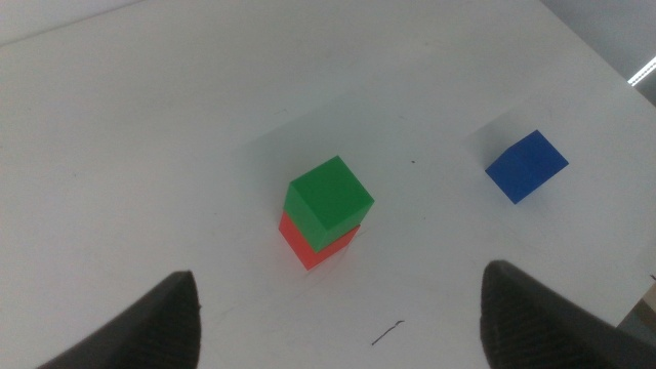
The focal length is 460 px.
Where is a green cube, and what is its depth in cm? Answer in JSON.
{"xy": [329, 201], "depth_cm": 35.5}
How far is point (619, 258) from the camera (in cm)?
50.9
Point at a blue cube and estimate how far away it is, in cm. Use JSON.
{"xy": [529, 163], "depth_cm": 48.8}
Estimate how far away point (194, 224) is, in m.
0.452
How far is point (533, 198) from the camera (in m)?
0.533
